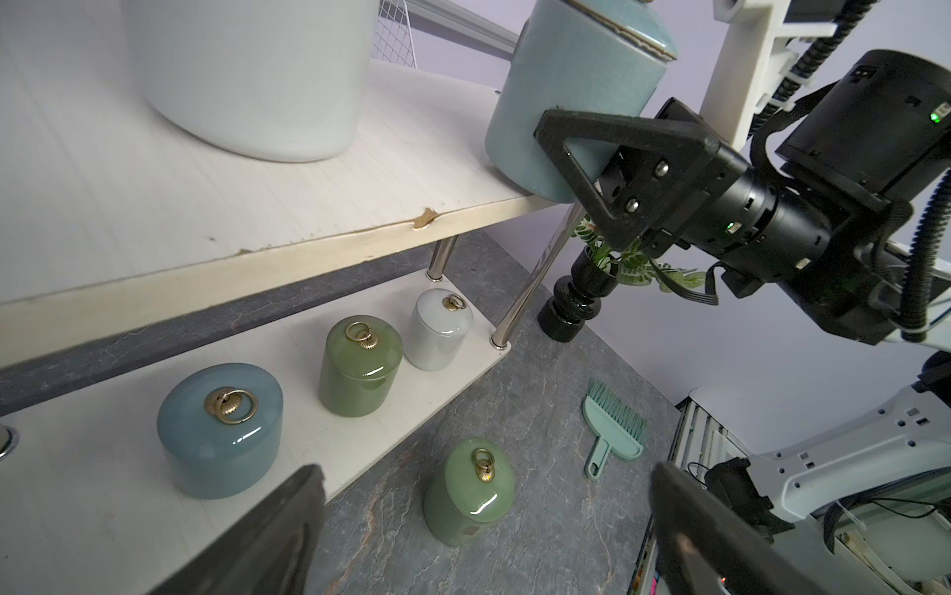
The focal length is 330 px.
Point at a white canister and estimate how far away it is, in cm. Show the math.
Pixel: (441, 325)
Edge pixels: (426, 370), (451, 291)
Span in the image = √((451 − 426)² + (370 − 291)²) = 83 px
Real span ≈ 9.9 cm
Depth = focal length × real span ÷ span in the image = 330 × 9.9 ÷ 83 = 39.4 cm
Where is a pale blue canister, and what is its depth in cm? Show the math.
Pixel: (223, 410)
Edge pixels: (204, 368), (246, 488)
Span in the image = √((246 − 204)² + (488 − 368)²) = 127 px
Real span ≈ 9.8 cm
Depth = focal length × real span ÷ span in the image = 330 × 9.8 ÷ 127 = 25.5 cm
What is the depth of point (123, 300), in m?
0.076
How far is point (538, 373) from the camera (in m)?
0.616
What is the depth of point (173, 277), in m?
0.082
